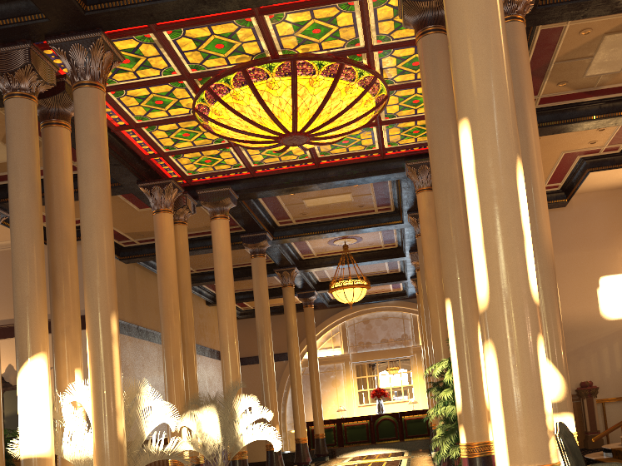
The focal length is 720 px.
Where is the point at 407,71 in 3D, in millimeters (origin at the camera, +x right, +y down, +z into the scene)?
(1379, -2294, 10895)

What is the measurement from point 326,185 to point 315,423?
12.1m

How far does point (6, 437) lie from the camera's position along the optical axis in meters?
16.4

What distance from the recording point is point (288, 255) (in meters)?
20.2

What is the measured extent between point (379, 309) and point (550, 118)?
17.4 meters

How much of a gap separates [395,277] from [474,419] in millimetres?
18087

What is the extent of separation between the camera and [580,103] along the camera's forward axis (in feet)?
41.0

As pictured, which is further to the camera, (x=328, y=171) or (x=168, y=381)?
(x=328, y=171)

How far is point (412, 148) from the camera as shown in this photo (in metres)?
13.8

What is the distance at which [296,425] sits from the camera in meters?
20.2

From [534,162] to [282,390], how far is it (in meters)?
22.7

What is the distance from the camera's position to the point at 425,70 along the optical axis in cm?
816

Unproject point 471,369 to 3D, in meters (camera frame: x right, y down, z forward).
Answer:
(1.67, 1.38, 7.24)

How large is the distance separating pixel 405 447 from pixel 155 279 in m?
10.4

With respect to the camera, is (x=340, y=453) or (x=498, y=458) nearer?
(x=498, y=458)

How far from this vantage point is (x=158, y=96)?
10.9 m

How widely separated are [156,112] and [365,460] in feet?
45.3

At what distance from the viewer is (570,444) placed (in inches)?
219

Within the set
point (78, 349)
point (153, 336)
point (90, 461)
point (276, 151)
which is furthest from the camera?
point (153, 336)

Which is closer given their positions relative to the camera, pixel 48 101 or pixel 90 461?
pixel 90 461

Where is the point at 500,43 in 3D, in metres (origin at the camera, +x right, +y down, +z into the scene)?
(1.11, -1.10, 4.44)

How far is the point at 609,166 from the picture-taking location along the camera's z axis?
15209 mm

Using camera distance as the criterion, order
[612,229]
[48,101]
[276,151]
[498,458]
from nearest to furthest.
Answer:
[498,458]
[48,101]
[276,151]
[612,229]
